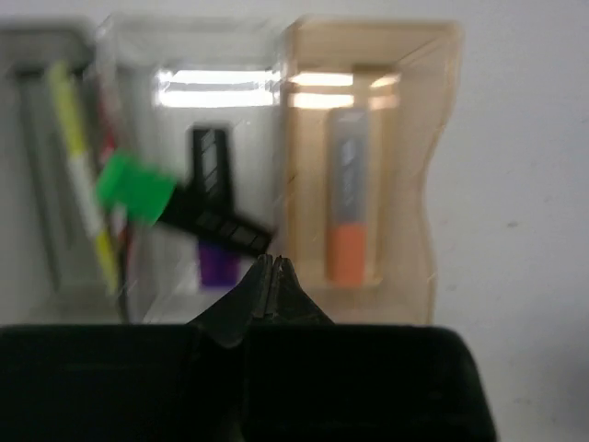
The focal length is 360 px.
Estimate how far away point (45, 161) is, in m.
0.225
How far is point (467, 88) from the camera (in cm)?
23.4
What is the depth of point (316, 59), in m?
0.221
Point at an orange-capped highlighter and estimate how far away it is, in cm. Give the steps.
Location: (348, 122)
Edges: (346, 286), (348, 108)
Span in pixels = √((348 - 346)² + (286 - 108)²) = 178 px
Actual span ≈ 11.8 cm
Distance = focal length × actual span / span in pixels = 360 × 11.8 / 178 = 23.9 cm
